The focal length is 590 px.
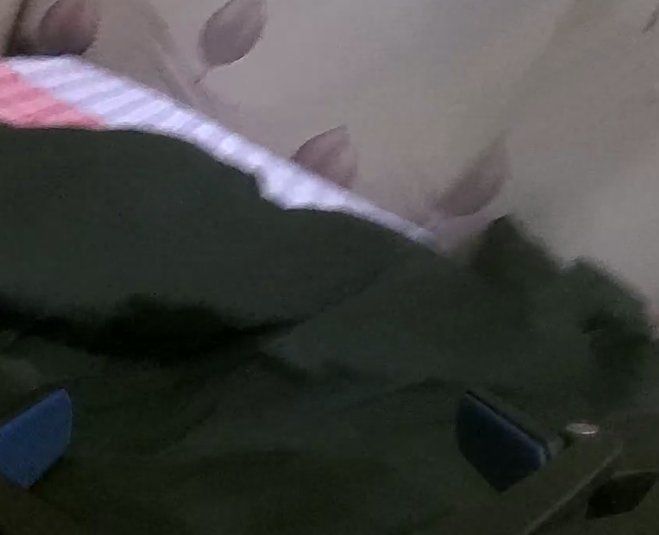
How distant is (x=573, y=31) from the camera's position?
0.41 meters

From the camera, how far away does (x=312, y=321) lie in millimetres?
246

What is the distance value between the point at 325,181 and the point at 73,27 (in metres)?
0.29

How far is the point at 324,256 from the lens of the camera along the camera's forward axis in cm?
28.5

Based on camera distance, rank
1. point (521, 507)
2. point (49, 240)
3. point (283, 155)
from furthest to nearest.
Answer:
point (283, 155)
point (49, 240)
point (521, 507)

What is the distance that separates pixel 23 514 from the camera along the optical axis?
6.4 cm

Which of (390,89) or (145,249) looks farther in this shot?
(390,89)

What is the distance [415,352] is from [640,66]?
1.018ft

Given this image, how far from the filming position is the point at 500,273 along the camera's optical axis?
1.372ft

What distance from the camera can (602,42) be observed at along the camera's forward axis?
15.61 inches

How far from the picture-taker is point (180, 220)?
0.22 meters

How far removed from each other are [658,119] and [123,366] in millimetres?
437

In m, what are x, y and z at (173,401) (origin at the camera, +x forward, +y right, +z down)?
(0.193, -0.052, 0.046)

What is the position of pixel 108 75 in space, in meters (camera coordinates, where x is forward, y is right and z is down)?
(0.519, -0.211, -0.186)

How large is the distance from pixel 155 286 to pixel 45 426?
91 millimetres

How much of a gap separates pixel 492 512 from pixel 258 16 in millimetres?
501

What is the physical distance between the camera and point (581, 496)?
0.08 m

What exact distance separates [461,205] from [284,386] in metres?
0.32

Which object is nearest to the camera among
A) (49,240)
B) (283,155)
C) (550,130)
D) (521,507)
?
(521,507)

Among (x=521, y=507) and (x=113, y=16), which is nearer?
(x=521, y=507)

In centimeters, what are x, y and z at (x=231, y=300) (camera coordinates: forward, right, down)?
(21.5, -3.6, 1.2)

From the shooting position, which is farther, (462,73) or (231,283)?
(462,73)

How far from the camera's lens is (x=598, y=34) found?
1.296ft
